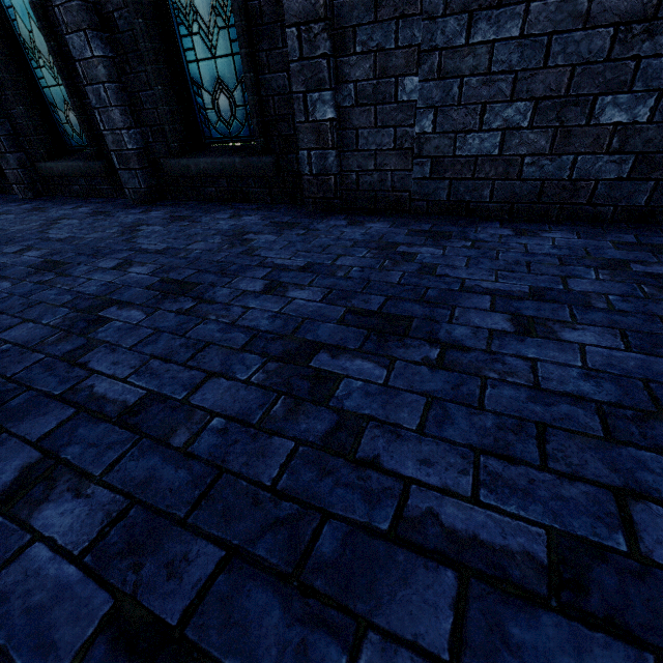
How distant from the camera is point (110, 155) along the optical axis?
5.01 metres

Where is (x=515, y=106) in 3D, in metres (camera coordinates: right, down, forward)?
(1.48, -1.82, 2.67)

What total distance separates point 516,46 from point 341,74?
1430mm

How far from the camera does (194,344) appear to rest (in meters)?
1.72

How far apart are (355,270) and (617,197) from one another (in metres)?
2.30

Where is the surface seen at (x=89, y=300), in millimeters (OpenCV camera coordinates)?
(-1639, -207, 2246)

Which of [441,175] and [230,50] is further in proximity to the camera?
[230,50]

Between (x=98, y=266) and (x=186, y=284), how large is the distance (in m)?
1.05

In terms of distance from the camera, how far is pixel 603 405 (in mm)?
1204

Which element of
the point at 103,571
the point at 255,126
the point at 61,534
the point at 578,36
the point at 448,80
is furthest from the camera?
the point at 255,126

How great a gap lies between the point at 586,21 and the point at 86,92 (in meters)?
5.75

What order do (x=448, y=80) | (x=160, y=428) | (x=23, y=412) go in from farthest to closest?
(x=448, y=80) > (x=23, y=412) > (x=160, y=428)

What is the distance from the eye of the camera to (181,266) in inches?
105

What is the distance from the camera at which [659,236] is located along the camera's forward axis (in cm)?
248

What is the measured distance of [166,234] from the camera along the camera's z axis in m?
3.46

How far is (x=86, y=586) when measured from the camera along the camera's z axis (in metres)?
0.84

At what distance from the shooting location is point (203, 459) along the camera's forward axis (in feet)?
3.72

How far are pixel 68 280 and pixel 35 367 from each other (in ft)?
4.08

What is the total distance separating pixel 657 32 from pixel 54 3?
5807 millimetres

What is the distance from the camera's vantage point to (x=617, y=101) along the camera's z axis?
242 cm

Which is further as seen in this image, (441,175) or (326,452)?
(441,175)

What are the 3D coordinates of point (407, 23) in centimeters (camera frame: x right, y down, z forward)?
(61, -248, 267)

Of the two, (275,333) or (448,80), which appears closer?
(275,333)
